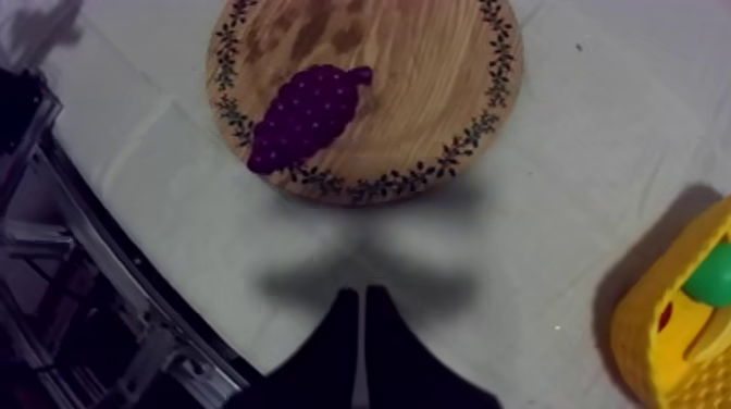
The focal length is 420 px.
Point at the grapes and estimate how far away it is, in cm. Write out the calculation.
Location: (304, 112)
Edges: (271, 172), (339, 68)
Size in pixels = sqrt((339 - 271)^2 + (172 - 68)^2) = 124 px
Actual size ≈ 10.4 cm
Depth = focal length * actual size / size in pixels = 420 * 10.4 / 124 = 35.2 cm
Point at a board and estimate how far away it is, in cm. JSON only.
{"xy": [435, 66], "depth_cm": 37.3}
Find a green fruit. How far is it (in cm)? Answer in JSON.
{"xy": [714, 272], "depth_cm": 29.2}
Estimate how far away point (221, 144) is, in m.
0.38
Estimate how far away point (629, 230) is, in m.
0.35
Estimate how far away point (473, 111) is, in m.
0.36
